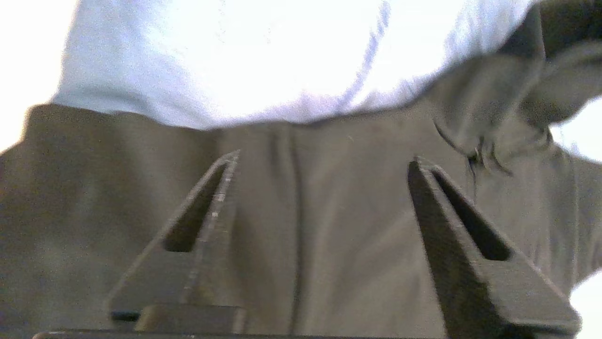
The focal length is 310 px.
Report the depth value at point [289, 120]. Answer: ~27.5 centimeters.
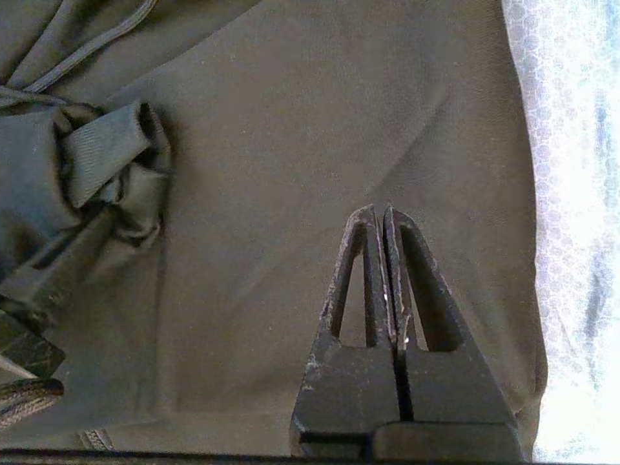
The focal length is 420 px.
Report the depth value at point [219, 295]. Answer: ~23.8 centimeters.
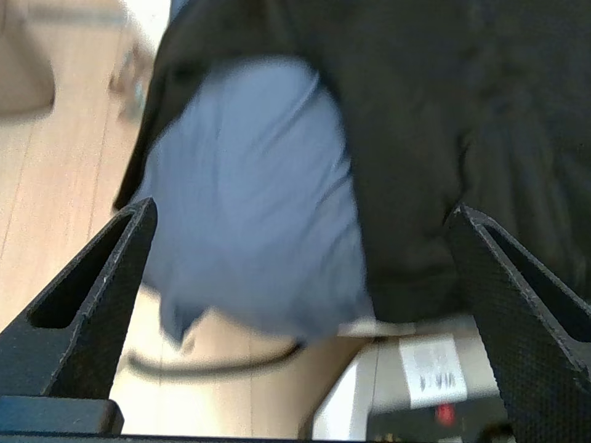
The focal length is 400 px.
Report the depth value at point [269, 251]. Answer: ~39.9 centimeters.
